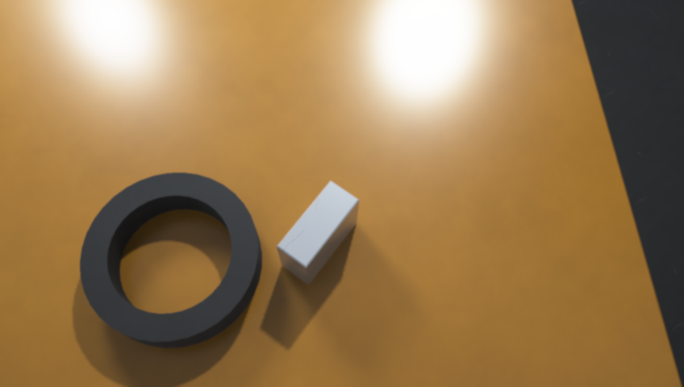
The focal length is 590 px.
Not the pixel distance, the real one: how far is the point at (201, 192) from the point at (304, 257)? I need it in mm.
86 mm
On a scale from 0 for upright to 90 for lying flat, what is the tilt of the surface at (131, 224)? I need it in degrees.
0°
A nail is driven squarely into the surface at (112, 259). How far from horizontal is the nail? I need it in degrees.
0°
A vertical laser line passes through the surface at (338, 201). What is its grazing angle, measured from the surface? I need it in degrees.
90°
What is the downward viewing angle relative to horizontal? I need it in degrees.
67°
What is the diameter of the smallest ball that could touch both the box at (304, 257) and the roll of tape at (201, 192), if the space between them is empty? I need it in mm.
13 mm
